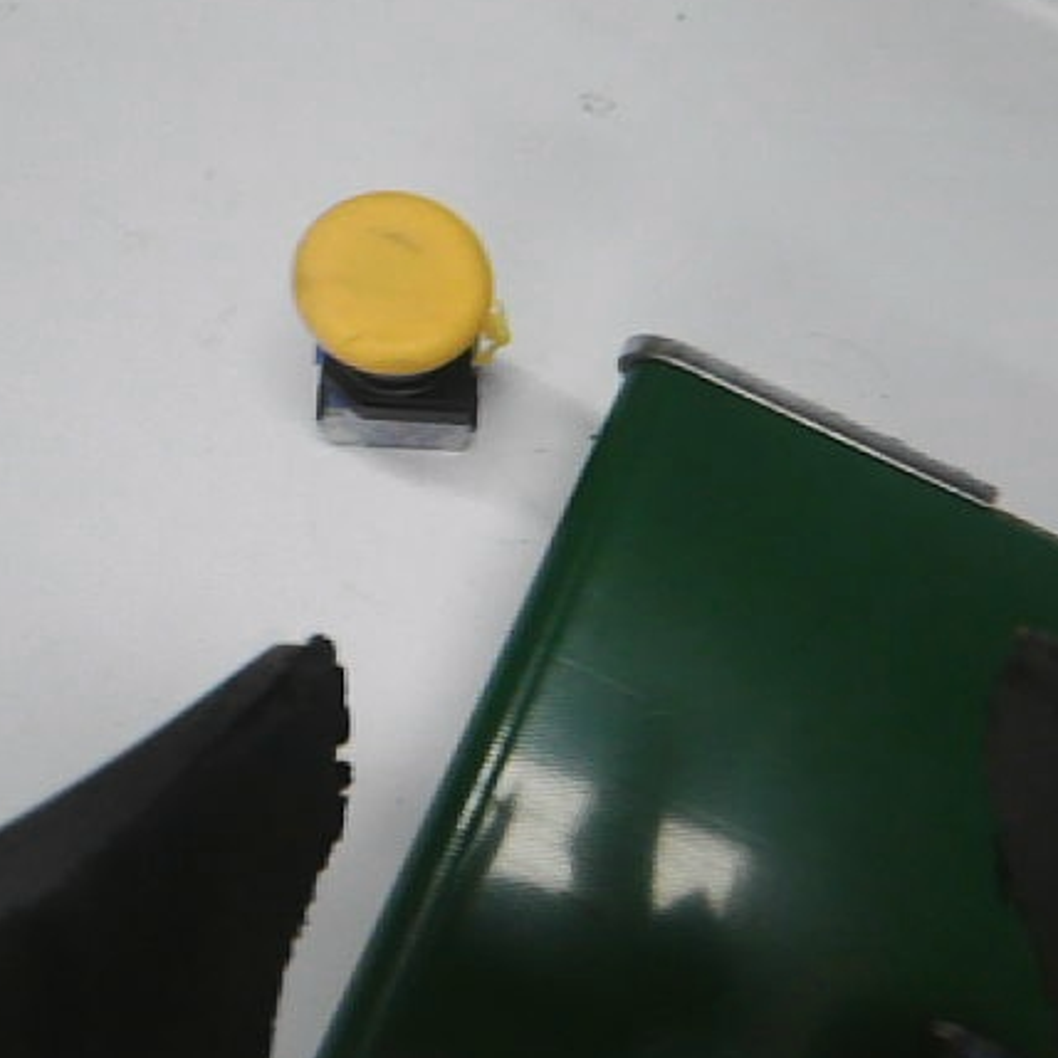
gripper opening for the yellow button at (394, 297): 3.7 centimeters
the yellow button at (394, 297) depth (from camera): 23.3 centimeters
